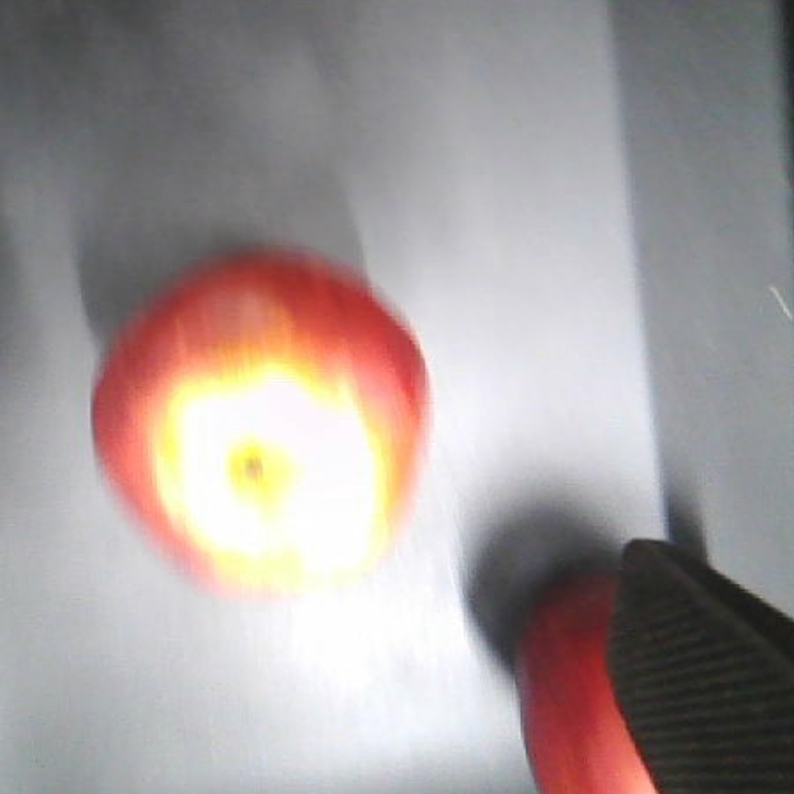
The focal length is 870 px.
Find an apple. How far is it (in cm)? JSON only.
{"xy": [258, 401], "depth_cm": 16.8}
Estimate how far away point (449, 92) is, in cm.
23.6
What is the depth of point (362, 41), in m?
0.232
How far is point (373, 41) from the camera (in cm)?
23.2
